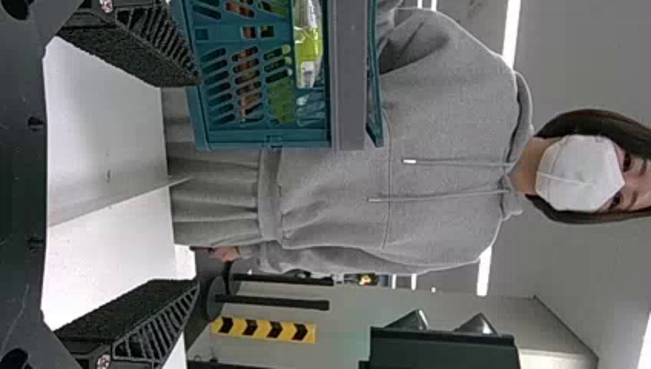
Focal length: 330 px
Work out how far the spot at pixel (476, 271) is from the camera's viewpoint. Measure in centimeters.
440.5

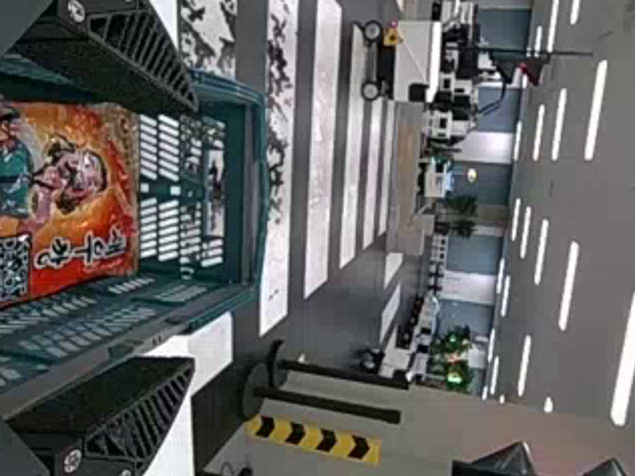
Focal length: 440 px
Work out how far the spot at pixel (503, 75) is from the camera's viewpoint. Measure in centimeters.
572.2

